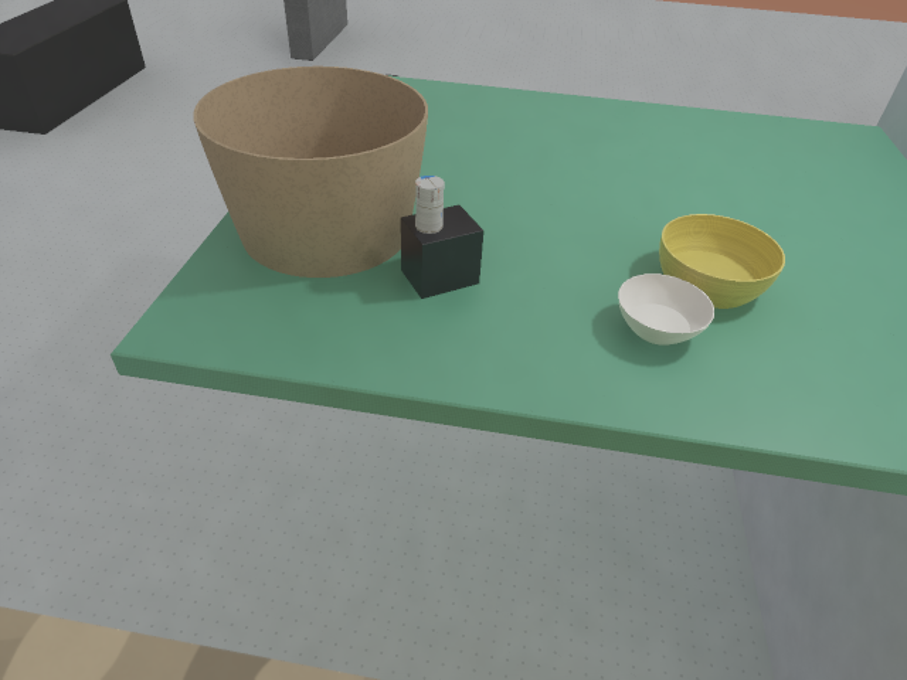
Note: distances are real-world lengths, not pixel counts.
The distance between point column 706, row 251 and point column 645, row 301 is 134 mm.
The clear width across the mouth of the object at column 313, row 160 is 225 mm.
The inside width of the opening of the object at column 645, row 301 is 88 mm.
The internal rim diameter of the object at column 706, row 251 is 120 mm.
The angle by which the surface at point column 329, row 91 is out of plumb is 7°.
